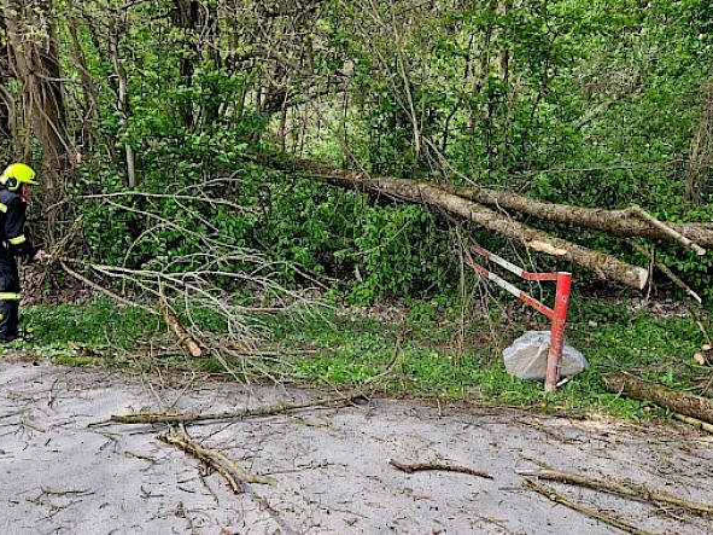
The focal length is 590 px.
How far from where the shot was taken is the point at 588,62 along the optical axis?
9.28 metres

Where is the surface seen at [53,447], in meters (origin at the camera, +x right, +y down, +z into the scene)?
(-2.02, 1.20, 4.02)

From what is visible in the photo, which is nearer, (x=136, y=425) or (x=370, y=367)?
(x=136, y=425)

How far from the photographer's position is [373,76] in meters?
7.77

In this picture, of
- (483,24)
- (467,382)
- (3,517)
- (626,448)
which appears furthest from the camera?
(483,24)

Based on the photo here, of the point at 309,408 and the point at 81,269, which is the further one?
the point at 81,269

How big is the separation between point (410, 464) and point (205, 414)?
1.66 m

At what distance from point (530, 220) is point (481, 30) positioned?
251cm

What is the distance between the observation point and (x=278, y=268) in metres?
8.15

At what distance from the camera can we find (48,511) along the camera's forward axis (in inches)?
127

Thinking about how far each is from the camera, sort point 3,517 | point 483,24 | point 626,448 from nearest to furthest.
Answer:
point 3,517
point 626,448
point 483,24

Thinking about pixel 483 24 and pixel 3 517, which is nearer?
pixel 3 517

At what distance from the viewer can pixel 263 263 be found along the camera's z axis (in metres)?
7.70

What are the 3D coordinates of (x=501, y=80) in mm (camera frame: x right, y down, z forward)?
(1852, -2390, 7548)

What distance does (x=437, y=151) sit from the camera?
738 cm

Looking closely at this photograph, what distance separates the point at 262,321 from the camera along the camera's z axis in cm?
689

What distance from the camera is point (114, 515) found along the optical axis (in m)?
3.21

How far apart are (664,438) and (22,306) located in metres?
7.61

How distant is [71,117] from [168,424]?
544 cm

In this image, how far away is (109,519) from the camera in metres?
3.17

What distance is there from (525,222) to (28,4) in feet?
21.0

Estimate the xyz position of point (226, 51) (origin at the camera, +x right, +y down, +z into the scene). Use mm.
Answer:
(-1633, -2711, 7494)

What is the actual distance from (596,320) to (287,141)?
497 cm
